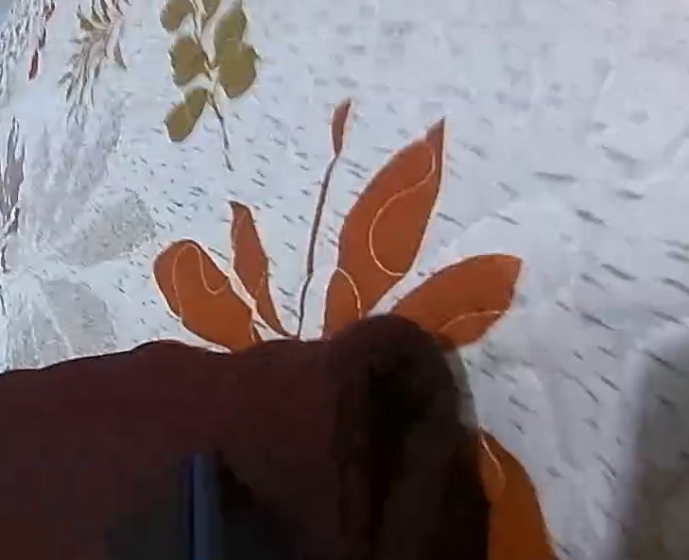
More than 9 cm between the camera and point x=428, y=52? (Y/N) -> Y
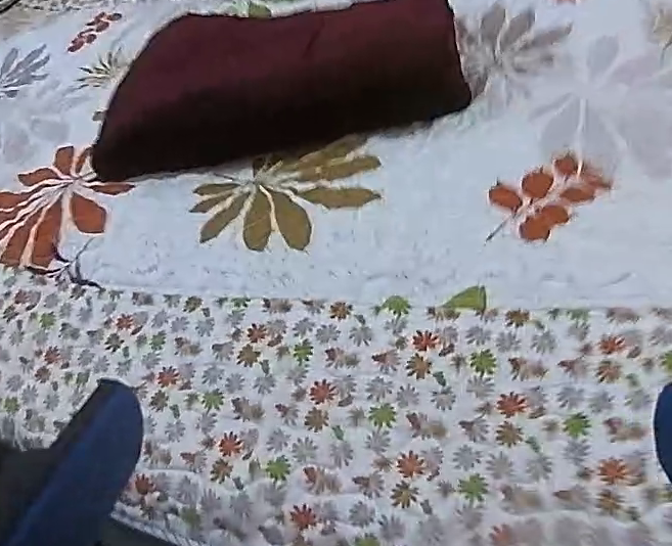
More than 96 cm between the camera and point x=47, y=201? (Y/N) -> N
